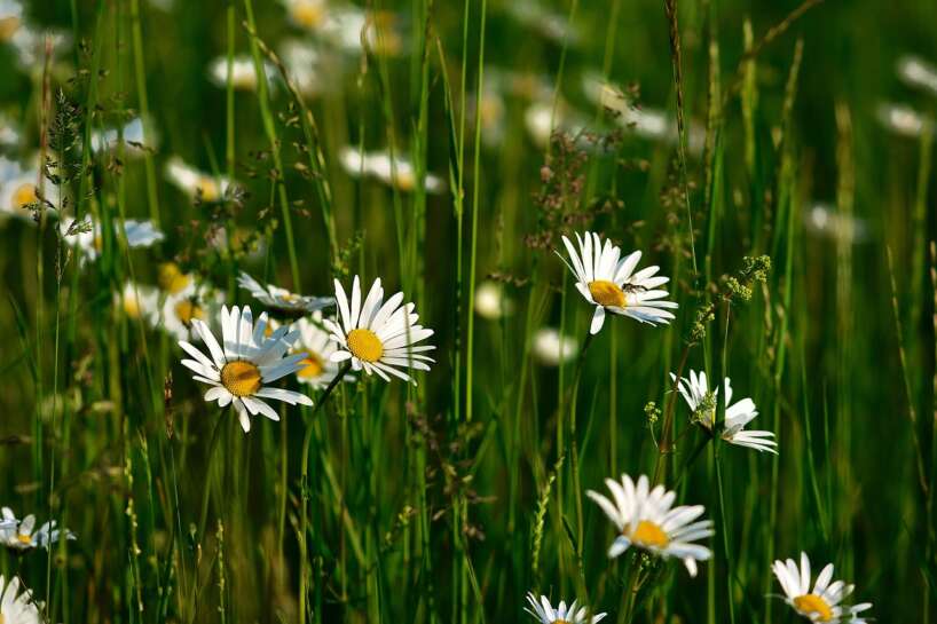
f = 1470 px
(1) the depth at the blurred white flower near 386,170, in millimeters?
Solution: 627 mm or so.
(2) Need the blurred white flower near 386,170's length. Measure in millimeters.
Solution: About 47 mm, I think.
